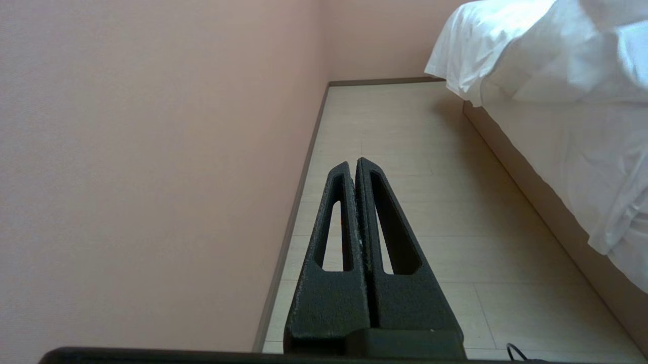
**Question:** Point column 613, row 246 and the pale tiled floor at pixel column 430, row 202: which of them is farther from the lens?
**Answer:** the pale tiled floor at pixel column 430, row 202

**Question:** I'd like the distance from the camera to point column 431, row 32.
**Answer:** 2456 mm

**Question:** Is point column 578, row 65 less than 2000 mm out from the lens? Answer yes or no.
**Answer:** yes

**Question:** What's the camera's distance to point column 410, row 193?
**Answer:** 1354 mm

